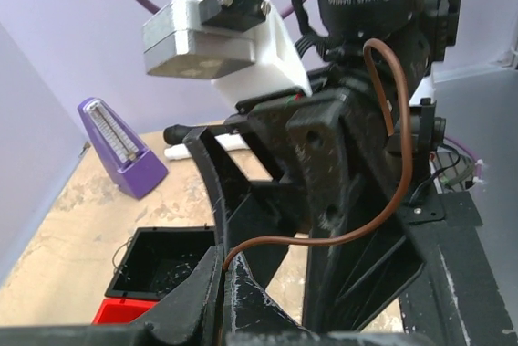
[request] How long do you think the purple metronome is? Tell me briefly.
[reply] Probably 8.2 inches.
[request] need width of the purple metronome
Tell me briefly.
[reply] Something like 3.4 inches.
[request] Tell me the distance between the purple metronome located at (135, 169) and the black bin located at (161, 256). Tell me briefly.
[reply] 8.3 inches
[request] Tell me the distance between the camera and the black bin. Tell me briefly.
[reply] Maybe 23.0 inches.
